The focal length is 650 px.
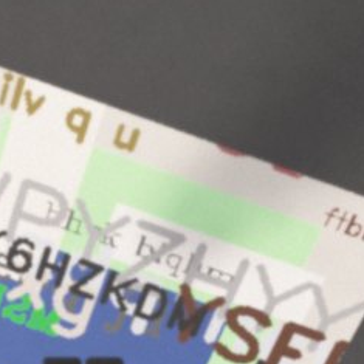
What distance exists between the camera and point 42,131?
0.11 metres

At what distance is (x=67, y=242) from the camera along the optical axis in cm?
11.9

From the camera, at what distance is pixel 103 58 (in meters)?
0.11

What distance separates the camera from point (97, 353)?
126 millimetres

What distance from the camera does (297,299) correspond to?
121 mm
